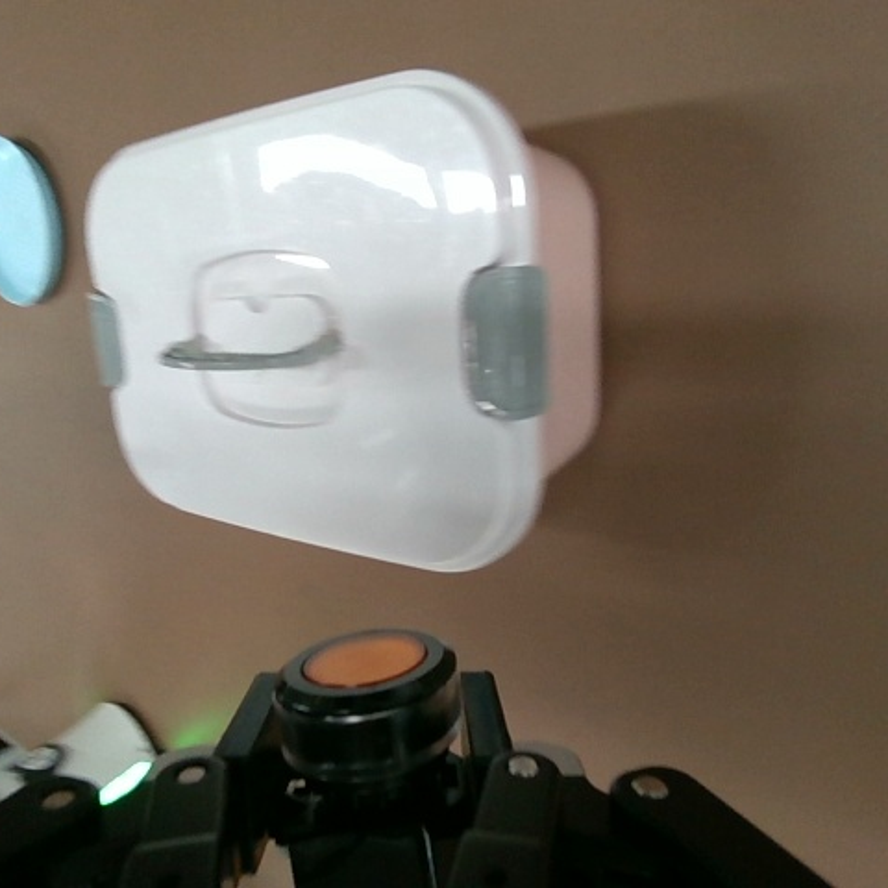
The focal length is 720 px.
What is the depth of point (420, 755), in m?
0.129
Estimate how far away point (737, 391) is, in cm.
40.3
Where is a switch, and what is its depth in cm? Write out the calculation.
Position in the image: (367, 694)
Edges: (274, 706), (459, 706)
Size in the image = 459 − 274 = 185 px
Real size ≈ 3.4 cm
Depth = focal length × real size / size in the image = 720 × 3.4 / 185 = 13.2 cm
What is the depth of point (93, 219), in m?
0.475
